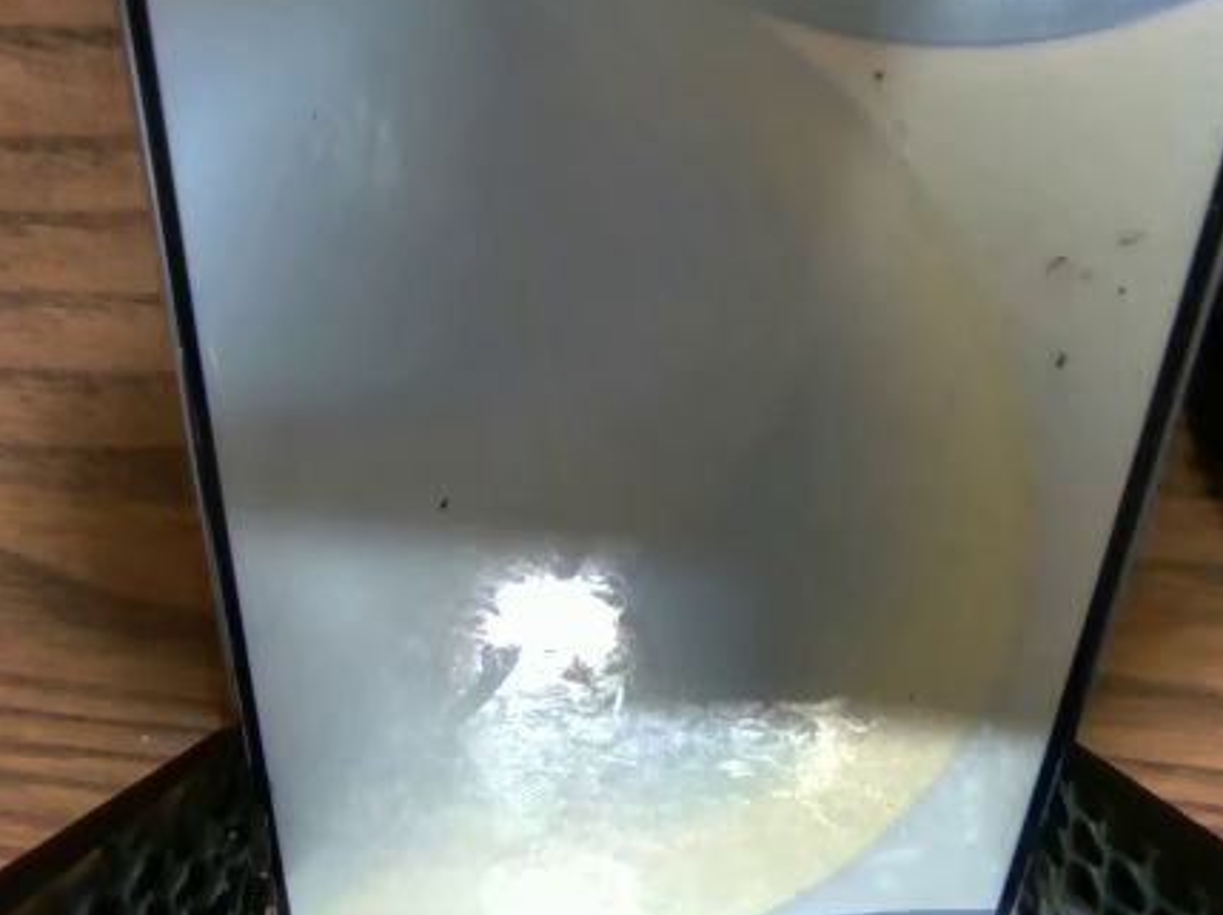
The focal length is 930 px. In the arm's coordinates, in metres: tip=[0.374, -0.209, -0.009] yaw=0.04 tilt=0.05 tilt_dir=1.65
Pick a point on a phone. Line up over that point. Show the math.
Phone: at (694, 238)
Where the gripper would land: (651, 780)
Error right in the image ≈ 0.003 m
Error up in the image ≈ 0.057 m
Image right, in the arm's axes = (cos(yaw), sin(yaw)) = (cos(0.04), sin(0.04)) = (0.999, 0.040)
Image up, in the arm's axes = (-sin(yaw), cos(yaw)) = (-0.040, 0.999)
Move = error right × image right + error up × image up = 0.003 × (0.999, 0.040) + 0.057 × (-0.040, 0.999) = (0.001, 0.057) m
Goal = tip + move = (0.374, -0.209) + (0.001, 0.057) = (0.375, -0.152) m
Length of the move = √(0.001² + 0.057²) = 0.057 m
Already lined up (within 0.02 m)? 0.057 ≥ 0.02, so no
